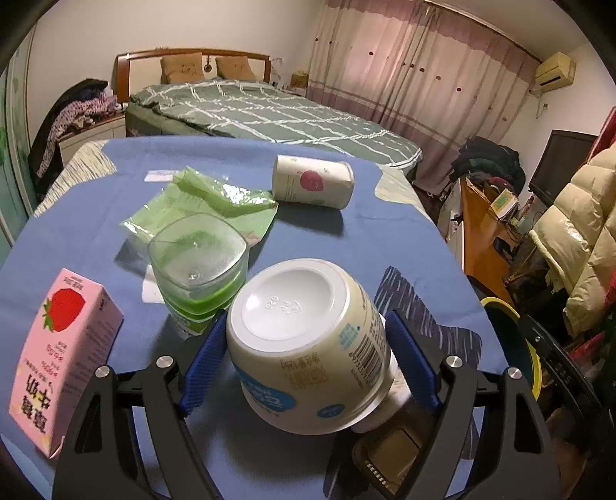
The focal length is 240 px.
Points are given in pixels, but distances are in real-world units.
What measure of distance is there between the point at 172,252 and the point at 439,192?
10.235ft

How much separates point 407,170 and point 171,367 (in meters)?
1.512

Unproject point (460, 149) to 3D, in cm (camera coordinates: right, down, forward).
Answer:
(182.7, -122.0, 215.3)

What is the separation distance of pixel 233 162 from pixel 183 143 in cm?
9.3

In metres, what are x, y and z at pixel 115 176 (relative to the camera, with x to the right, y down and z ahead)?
(-0.267, -0.108, 0.239)

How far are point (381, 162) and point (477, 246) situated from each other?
62.7cm

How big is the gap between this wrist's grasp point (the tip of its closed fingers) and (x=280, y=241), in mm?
116

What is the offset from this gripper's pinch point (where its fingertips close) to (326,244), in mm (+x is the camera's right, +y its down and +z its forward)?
(23, -44, 118)

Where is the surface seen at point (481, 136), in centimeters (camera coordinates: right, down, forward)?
(216.2, -144.1, 204.5)

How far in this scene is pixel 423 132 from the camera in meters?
2.360

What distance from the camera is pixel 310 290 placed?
10.1cm

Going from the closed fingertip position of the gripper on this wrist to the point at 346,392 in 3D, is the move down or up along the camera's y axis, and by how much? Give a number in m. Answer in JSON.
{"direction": "down", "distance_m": 0.023}

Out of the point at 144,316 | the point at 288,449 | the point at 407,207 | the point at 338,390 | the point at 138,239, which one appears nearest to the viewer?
the point at 338,390

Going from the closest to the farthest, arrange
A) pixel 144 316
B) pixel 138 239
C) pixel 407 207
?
pixel 144 316 → pixel 138 239 → pixel 407 207

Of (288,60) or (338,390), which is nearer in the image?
(338,390)

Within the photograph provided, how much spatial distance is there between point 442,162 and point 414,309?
9.541 feet

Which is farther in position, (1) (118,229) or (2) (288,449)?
(1) (118,229)

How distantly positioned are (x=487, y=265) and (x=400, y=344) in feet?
2.917

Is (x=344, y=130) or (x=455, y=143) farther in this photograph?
(x=455, y=143)

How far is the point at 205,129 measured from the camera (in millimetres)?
959

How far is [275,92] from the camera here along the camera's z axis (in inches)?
87.39

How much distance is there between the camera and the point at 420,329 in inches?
7.76

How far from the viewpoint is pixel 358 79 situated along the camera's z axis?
2442 mm

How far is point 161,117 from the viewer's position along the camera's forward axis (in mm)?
1096

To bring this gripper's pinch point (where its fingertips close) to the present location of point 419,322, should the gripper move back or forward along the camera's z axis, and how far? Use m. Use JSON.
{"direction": "forward", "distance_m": 0.072}

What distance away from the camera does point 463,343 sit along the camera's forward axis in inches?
7.73

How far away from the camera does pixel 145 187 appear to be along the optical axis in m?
0.242
